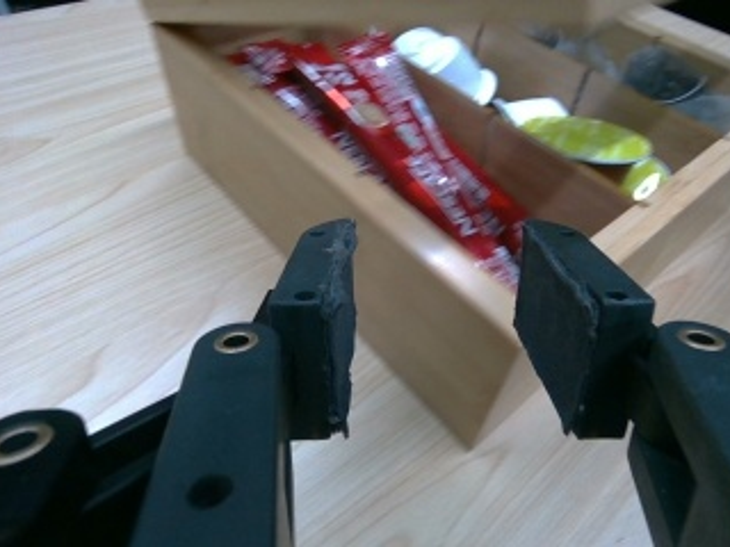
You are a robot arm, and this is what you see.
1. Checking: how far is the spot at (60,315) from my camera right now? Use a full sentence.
From the lens, the spot at (60,315) is about 21.9 centimetres away.
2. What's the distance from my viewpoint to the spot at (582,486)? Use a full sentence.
In this image, the depth of the spot at (582,486) is roughly 17.4 centimetres.
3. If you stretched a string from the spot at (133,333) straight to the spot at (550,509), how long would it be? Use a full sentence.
Between the spot at (133,333) and the spot at (550,509), the distance is 17.7 centimetres.
